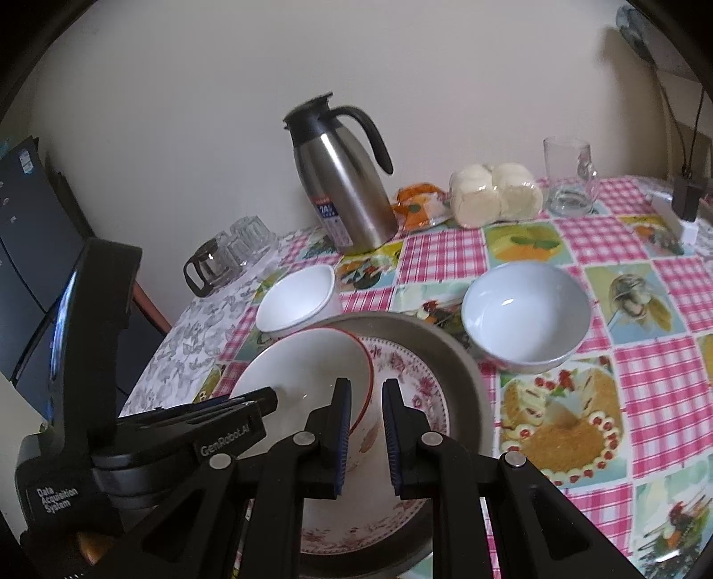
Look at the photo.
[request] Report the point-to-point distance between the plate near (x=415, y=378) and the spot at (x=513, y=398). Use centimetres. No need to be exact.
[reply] 9 cm
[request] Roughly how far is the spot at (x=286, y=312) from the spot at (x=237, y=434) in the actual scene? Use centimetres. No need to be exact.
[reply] Close to 28 cm.
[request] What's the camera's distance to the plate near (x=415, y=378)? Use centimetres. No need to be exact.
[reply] I'd say 20 cm.
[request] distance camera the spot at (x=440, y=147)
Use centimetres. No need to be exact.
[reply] Looks like 47 cm.
